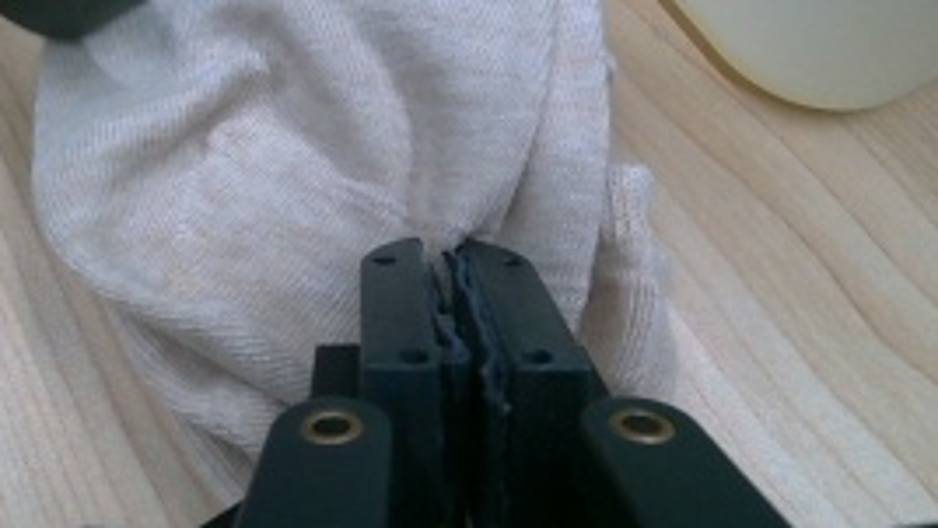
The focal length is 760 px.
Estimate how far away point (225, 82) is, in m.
0.099
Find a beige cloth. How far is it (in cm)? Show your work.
Location: (341, 103)
Edges: (79, 268), (608, 145)
Apparent size = sqrt((608 - 79)**2 + (268 - 145)**2) = 543 px
Physical size ~ 6.5 cm
Distance = focal length * physical size / apparent size = 760 * 6.5 / 543 = 9.1 cm
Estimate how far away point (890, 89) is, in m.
0.142
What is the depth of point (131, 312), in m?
0.092
